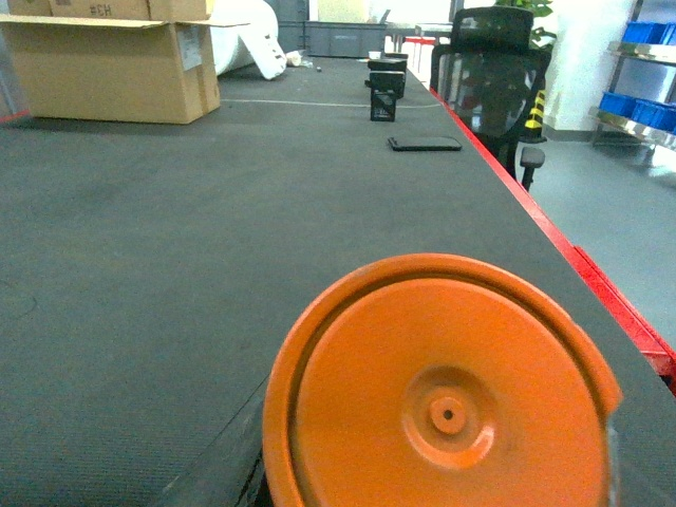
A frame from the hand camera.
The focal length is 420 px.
What distance is there between the spot at pixel (88,399) and the round orange cap at (444,400) (centimeters)? About 38.7 centimetres.
Looking at this photo, is the round orange cap at (444,400) or the spot at pixel (127,432) farther from where the picture was taken? My answer is the spot at pixel (127,432).
What's the depth to the spot at pixel (546,230) (centimeters)? Around 67.3 centimetres.
which one is more distant the spot at pixel (346,320) or the spot at pixel (88,399) the spot at pixel (88,399)
